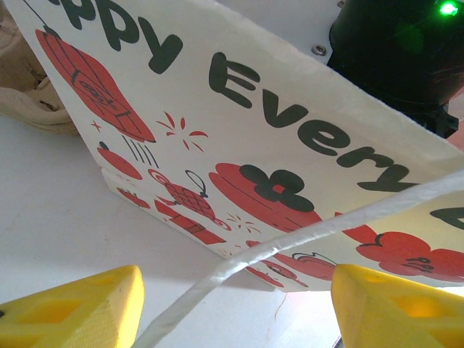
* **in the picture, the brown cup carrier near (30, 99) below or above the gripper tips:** above
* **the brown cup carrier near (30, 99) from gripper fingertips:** 26 cm
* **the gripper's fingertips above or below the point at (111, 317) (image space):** above
